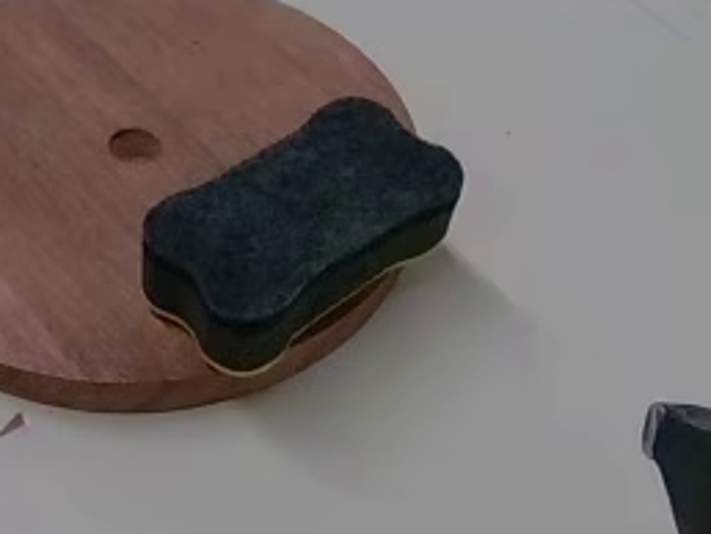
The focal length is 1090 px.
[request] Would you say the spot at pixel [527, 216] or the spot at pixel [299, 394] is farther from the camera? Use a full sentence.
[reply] Given the spot at pixel [527, 216] and the spot at pixel [299, 394], the farther one from the lens is the spot at pixel [527, 216].
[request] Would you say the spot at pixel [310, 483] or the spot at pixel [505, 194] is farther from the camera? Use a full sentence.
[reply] Given the spot at pixel [310, 483] and the spot at pixel [505, 194], the farther one from the lens is the spot at pixel [505, 194].
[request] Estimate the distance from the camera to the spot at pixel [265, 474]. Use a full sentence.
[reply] The distance between the lens and the spot at pixel [265, 474] is 22.5 centimeters.
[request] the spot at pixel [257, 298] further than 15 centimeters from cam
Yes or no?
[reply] Yes.
